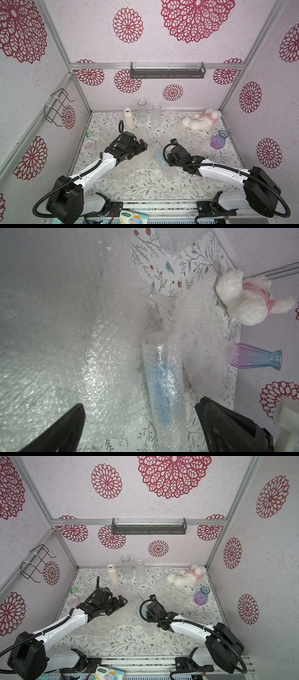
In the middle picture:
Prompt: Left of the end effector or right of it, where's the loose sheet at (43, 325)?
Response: Left.

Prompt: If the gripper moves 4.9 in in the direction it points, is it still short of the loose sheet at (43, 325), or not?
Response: No.

